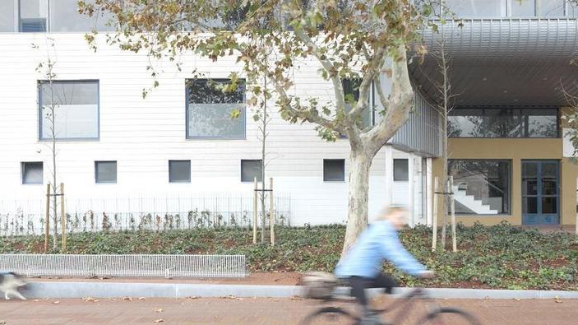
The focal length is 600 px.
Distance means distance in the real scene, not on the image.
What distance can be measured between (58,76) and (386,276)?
17075 mm

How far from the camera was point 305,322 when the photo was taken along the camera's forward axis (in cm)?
613

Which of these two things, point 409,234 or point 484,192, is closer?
point 409,234

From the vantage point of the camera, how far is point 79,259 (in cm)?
1188

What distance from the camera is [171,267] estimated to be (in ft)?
38.8

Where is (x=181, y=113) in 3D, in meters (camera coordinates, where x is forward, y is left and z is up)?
(20.41, 3.67, 1.68)

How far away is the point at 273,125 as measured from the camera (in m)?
20.4

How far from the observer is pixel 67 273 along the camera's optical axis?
39.1 ft

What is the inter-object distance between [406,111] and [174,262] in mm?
5358

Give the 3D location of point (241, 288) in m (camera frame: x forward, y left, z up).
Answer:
(10.66, 0.84, -2.22)

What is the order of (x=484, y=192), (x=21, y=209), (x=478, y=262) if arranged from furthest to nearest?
(x=484, y=192)
(x=21, y=209)
(x=478, y=262)

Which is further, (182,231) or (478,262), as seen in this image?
(182,231)

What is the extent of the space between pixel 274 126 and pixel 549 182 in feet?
39.0

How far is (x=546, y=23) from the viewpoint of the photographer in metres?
15.8

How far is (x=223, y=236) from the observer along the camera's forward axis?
1647 centimetres

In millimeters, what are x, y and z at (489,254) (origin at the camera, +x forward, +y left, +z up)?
(13502, -4400, -2020)

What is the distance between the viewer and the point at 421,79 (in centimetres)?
1875

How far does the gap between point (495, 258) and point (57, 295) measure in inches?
343

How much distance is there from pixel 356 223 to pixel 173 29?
526 centimetres

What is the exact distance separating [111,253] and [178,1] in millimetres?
6121

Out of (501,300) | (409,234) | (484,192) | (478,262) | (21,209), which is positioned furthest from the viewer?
(484,192)

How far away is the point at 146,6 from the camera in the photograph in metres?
10.9

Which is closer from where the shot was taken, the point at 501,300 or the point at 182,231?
the point at 501,300
